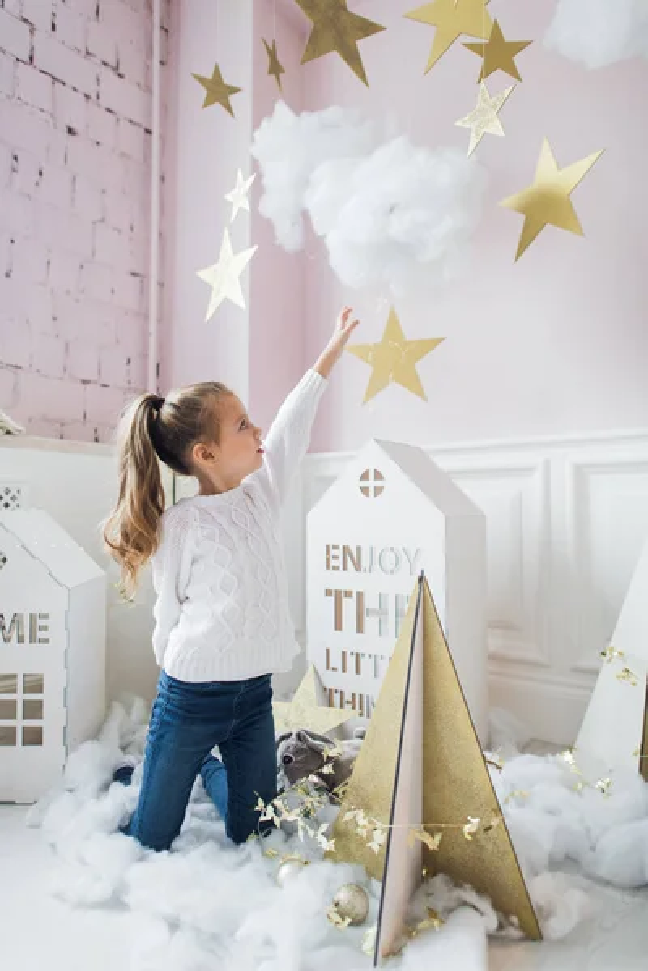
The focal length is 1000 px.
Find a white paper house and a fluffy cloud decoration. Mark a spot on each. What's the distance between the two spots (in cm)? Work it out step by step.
White paper house: at (387, 567), depth ≈ 216.7 cm
Fluffy cloud decoration: at (368, 198), depth ≈ 238.3 cm
Difference in the image plane ≈ 86.0 cm
Depth difference = 238.3 − 216.7 = 21.6 cm
Total distance = √(difference in the image plane² + depth difference²) = √(86.0² + 21.6²) = 88.7 cm
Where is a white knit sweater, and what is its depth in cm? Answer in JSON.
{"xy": [234, 565], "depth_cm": 180.4}
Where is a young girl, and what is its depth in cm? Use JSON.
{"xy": [211, 589], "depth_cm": 179.9}
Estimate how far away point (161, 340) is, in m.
3.081
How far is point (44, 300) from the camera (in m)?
2.737
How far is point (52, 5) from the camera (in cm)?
279.5
